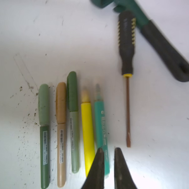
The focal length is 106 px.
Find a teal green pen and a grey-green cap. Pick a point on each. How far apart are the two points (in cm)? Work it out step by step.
Teal green pen: pixel (100, 124), depth ≈ 14.9 cm
Grey-green cap: pixel (43, 104), depth ≈ 15.8 cm
Offset in the image plane ≈ 8.9 cm
Depth offset = 15.8 - 14.9 = 0.9 cm
Distance = √(offset in the image plane² + depth offset²) = √(8.9² + 0.9²) = 8.9 cm
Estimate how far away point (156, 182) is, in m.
0.144
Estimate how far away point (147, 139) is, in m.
0.153
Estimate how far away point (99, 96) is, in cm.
16.2
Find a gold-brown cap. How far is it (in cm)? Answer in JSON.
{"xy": [61, 101], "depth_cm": 15.7}
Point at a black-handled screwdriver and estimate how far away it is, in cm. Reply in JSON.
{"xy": [126, 49], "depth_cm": 15.1}
